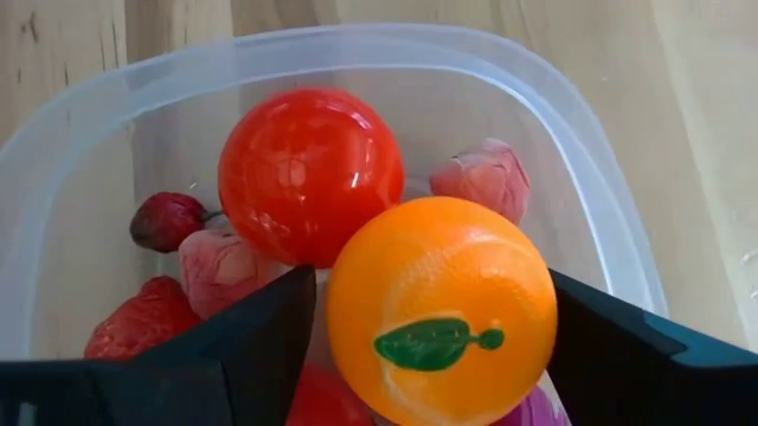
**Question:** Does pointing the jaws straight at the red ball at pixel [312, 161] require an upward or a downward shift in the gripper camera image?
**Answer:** up

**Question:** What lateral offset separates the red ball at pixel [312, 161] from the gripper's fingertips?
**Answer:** left: 2.9 cm

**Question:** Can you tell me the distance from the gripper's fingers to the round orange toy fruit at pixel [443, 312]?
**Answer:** 4.1 cm

